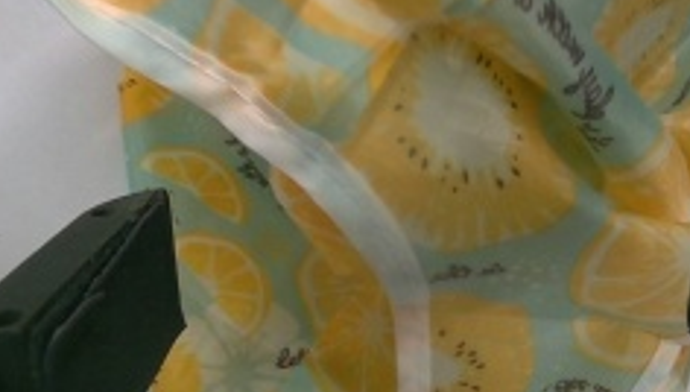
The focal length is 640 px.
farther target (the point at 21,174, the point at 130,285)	point at 21,174
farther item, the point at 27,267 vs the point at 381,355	point at 381,355
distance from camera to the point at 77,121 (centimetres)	20
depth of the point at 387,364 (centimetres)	16
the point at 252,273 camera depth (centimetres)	18
